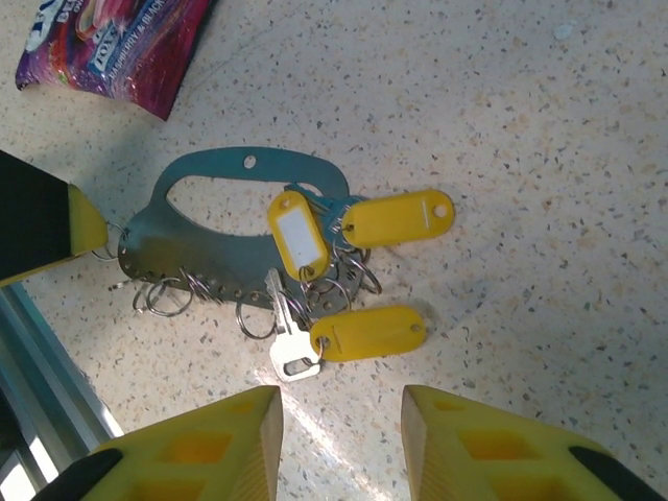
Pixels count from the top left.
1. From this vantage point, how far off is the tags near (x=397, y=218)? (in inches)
7.0 in
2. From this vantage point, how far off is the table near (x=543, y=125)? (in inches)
6.7 in
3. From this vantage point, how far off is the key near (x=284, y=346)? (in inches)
7.4 in
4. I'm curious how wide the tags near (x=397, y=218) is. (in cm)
2.1 cm
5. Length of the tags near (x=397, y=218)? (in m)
0.049 m
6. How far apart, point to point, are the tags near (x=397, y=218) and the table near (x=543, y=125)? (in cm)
7.2 cm
